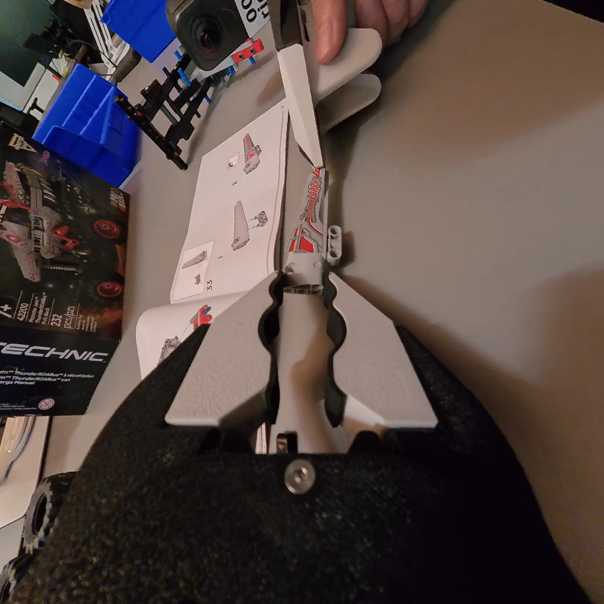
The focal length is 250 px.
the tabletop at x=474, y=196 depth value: 128 millimetres.
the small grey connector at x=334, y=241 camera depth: 152 millimetres.
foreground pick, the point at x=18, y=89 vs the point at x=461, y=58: The point at x=461, y=58.
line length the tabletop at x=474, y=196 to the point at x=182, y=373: 153 millimetres.
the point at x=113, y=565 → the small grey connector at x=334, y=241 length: 145 millimetres.
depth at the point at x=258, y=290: 116 millimetres.
